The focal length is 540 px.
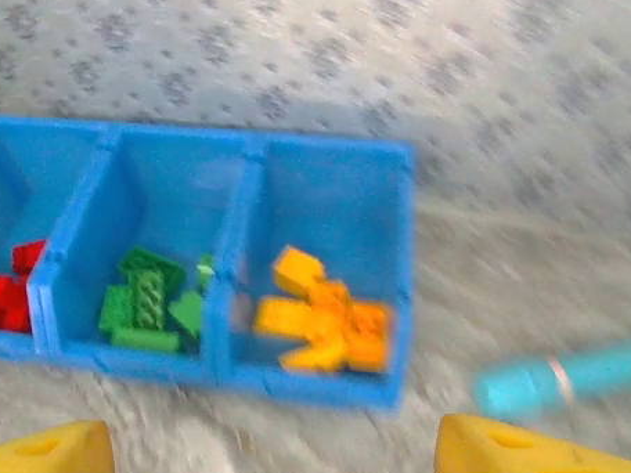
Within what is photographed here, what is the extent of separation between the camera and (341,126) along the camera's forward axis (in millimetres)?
596

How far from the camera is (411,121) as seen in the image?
568mm

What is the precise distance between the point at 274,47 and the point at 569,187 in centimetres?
34.0

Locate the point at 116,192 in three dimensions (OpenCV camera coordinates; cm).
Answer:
(-20.5, -4.5, 54.2)

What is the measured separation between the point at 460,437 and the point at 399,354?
13.61 inches

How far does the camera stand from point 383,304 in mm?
509

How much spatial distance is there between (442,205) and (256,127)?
0.759ft

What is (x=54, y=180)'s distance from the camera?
0.61 metres

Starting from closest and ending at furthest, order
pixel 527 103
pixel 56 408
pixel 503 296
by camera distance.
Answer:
1. pixel 56 408
2. pixel 527 103
3. pixel 503 296

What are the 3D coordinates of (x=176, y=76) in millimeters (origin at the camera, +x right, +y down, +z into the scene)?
(-155, -178, 589)

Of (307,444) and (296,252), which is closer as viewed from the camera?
(307,444)

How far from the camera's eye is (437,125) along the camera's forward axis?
1.856ft

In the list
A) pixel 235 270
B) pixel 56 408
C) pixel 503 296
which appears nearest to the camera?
pixel 235 270

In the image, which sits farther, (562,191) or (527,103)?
(562,191)

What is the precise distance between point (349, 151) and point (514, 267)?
0.21m

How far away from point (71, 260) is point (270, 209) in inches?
7.97

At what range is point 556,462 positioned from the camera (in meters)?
0.07

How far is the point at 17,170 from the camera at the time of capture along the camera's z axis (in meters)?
0.60

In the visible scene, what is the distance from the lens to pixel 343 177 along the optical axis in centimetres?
55.5

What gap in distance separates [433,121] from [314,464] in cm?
34.9

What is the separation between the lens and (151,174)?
58.4 centimetres

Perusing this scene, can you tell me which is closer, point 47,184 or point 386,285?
point 386,285

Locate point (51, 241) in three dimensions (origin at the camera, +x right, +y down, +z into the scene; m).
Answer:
(-0.233, 0.004, 0.459)
